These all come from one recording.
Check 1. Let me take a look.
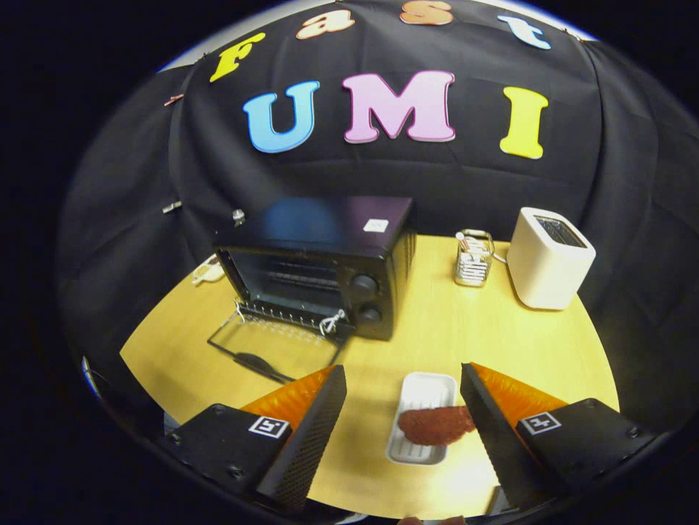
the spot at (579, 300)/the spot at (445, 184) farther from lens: The spot at (445, 184).
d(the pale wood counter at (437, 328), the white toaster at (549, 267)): 0.23 metres.
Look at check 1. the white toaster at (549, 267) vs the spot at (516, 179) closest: The white toaster at (549, 267).
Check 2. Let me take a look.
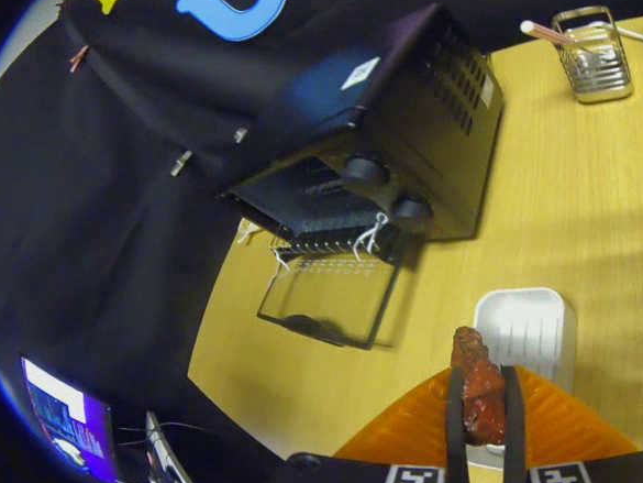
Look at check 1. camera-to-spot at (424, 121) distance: 0.58 metres.
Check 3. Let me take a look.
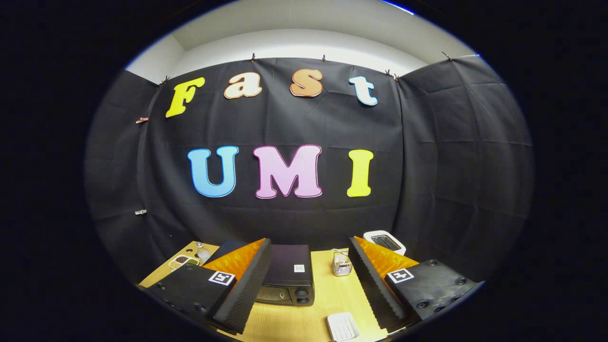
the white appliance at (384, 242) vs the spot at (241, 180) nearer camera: The white appliance at (384, 242).
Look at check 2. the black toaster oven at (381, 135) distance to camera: 0.25 metres.
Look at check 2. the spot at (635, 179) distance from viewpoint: 0.21 metres.
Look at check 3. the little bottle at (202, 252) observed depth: 0.47 metres.
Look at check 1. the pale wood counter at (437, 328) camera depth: 0.37 metres.
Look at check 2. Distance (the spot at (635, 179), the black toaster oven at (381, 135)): 0.22 metres.
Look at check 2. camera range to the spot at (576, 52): 0.25 metres.
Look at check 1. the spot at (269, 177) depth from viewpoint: 0.87 metres.
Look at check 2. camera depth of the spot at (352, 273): 0.48 metres.
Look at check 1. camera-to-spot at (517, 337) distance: 0.30 metres.
